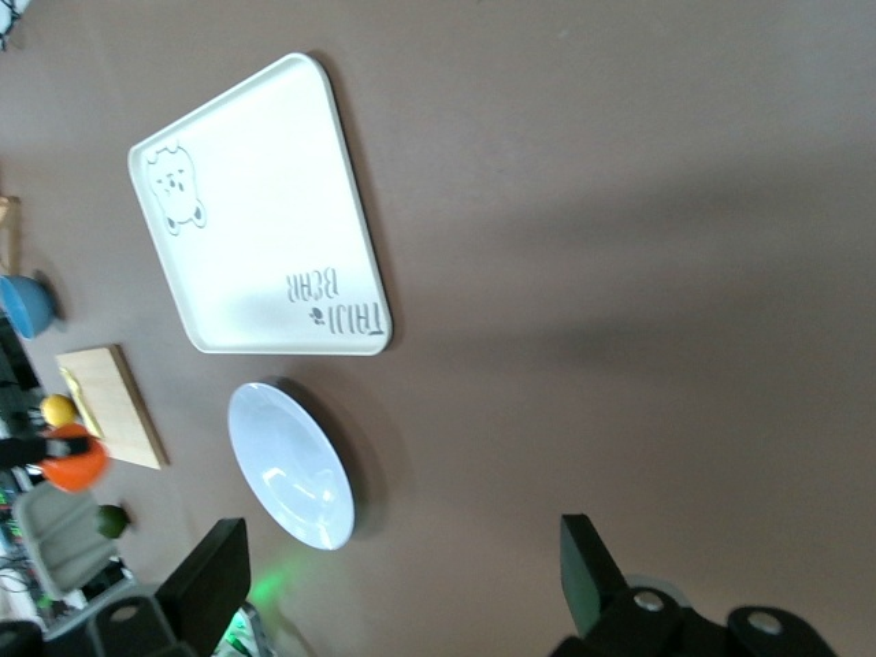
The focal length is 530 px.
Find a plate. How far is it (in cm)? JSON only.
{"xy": [290, 464], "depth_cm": 66.0}
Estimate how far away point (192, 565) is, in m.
0.120
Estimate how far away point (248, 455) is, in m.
0.683
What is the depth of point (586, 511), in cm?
42.1
